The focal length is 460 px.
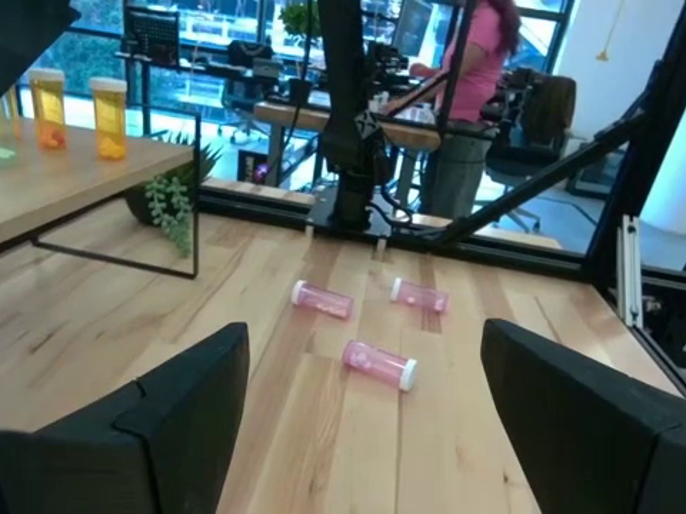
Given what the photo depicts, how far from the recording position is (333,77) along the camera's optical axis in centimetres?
58.9

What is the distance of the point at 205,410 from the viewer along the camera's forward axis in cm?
7.6

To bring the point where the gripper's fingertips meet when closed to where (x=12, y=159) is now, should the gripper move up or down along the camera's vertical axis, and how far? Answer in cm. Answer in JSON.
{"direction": "up", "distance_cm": 9.4}

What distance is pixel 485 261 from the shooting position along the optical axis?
0.68 metres

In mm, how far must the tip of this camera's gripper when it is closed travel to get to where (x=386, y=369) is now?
300

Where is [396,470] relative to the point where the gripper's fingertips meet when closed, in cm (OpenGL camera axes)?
(3.1, -12.6, -20.6)

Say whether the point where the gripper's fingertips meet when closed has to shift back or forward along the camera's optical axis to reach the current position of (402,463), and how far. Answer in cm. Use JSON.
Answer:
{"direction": "forward", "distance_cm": 21.2}

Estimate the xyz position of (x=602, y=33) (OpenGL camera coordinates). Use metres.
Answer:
(2.143, 1.853, -3.911)

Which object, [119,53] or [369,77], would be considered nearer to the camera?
[369,77]

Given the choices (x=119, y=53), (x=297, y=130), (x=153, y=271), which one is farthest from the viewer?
(x=119, y=53)

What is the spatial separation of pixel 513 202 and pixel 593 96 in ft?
13.46

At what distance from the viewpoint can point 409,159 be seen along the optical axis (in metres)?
2.04

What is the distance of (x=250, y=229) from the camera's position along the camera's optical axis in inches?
26.44

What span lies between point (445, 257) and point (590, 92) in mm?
4142

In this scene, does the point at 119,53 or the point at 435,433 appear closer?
the point at 435,433

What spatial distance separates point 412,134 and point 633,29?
3.15 m

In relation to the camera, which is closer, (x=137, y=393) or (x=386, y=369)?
(x=137, y=393)

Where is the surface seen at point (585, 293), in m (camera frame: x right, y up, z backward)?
(0.331, -0.050, -0.645)

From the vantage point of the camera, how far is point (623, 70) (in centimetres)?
392.8

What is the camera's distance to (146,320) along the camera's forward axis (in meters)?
0.43

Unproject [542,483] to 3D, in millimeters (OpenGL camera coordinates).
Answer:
(36, -41, -85)

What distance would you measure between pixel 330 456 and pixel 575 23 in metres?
4.63

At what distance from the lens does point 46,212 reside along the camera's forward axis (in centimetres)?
27.0

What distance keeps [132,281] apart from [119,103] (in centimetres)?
19.9

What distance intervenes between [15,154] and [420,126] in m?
1.77

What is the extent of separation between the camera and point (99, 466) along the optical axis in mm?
48

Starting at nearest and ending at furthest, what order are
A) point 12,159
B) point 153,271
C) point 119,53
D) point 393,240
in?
1. point 12,159
2. point 153,271
3. point 393,240
4. point 119,53
